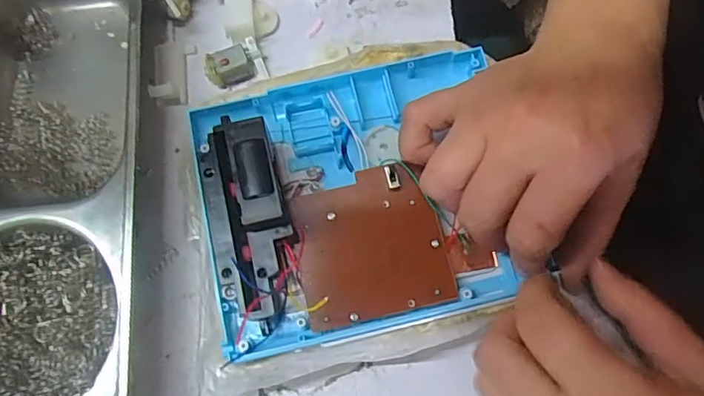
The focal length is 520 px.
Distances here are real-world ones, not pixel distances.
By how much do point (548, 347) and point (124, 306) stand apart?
0.196 meters

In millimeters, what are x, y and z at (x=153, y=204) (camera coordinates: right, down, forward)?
(-118, 4, 305)

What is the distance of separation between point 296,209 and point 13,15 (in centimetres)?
23.3

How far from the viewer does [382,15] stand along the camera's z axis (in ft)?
1.105

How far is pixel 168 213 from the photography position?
0.304 metres

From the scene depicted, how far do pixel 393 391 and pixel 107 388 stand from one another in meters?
0.142

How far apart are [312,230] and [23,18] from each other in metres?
0.241

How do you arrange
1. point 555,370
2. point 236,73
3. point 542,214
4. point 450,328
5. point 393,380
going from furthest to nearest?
point 236,73 > point 393,380 > point 450,328 > point 542,214 > point 555,370

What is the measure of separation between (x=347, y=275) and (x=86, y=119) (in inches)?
7.50

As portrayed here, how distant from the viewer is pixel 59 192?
11.91 inches

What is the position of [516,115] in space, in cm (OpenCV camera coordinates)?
(6.9, -3.5, 21.7)

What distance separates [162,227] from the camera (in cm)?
30.2

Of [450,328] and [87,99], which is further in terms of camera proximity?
[87,99]

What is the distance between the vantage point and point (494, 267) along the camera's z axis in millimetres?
261

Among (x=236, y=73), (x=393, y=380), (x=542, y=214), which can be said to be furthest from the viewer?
(x=236, y=73)

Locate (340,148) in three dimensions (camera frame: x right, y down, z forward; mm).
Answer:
(-6, -27, 278)

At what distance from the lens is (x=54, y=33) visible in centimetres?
33.3

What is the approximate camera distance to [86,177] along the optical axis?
30.4cm

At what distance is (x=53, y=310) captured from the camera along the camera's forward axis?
25.3cm

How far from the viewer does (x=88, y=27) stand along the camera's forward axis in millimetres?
335

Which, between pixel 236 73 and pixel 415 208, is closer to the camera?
pixel 415 208

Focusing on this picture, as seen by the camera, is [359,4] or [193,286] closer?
[193,286]

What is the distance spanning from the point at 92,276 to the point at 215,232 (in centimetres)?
7.0
